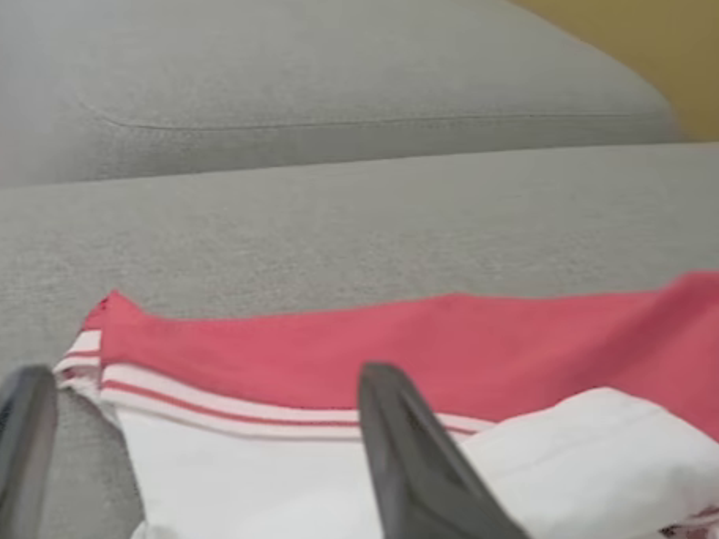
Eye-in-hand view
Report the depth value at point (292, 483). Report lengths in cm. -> Roughly 18.4 centimetres.
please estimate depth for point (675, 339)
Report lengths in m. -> Roughly 0.261 metres.
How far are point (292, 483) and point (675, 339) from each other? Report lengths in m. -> Roughly 0.139 metres.
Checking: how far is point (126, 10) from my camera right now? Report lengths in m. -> Roughly 0.657 metres.
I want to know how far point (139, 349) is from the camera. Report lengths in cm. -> Roughly 20.8 centimetres.
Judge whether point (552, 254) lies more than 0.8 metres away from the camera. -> No.
